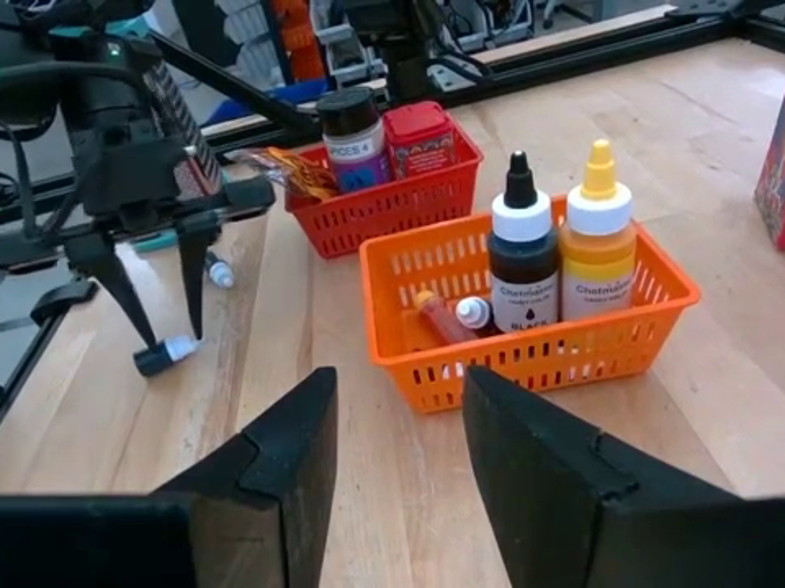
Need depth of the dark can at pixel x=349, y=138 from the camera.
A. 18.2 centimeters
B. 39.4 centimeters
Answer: B. 39.4 centimeters
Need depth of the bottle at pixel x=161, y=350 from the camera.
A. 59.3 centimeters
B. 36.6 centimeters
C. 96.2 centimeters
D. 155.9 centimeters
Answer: B. 36.6 centimeters
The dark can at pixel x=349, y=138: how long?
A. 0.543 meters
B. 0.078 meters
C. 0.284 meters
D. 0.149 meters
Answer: B. 0.078 meters
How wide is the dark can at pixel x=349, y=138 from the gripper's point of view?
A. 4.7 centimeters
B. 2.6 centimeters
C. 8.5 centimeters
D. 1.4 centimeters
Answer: A. 4.7 centimeters
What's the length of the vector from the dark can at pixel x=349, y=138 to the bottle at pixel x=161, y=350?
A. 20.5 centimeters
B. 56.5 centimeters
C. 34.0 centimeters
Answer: A. 20.5 centimeters
